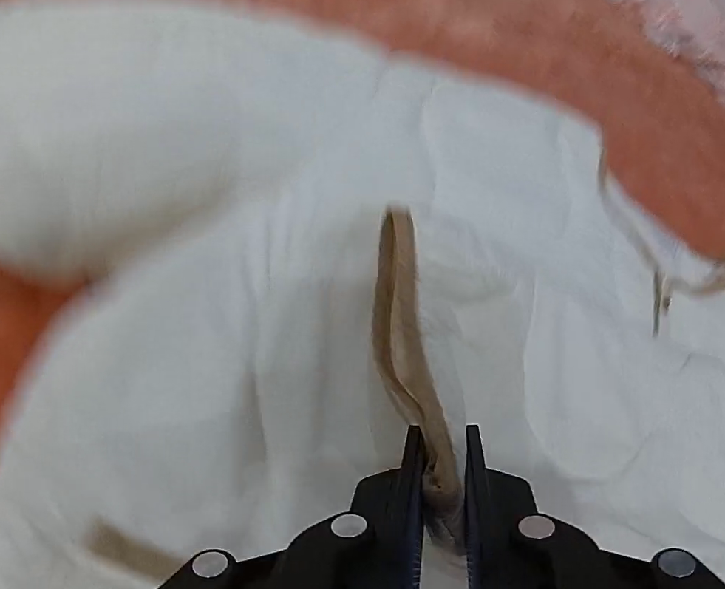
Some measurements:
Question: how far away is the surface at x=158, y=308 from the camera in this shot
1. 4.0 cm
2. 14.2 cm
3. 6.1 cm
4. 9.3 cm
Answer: 2

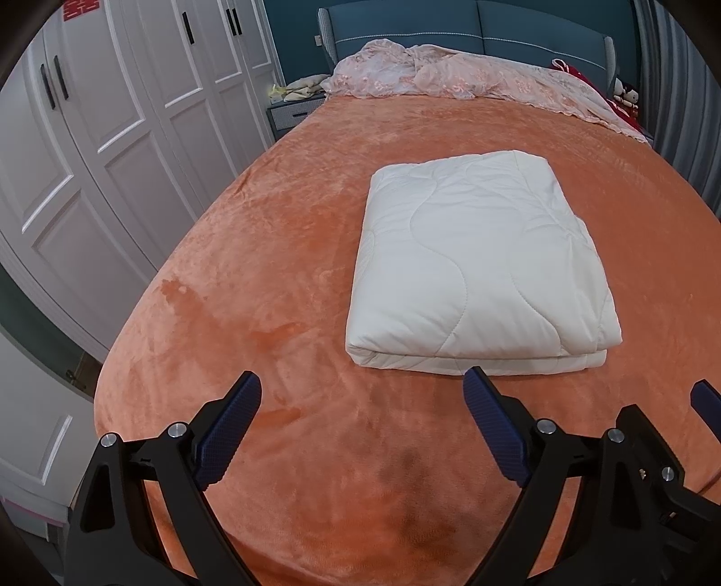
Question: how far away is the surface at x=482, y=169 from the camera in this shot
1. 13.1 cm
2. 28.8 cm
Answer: 2

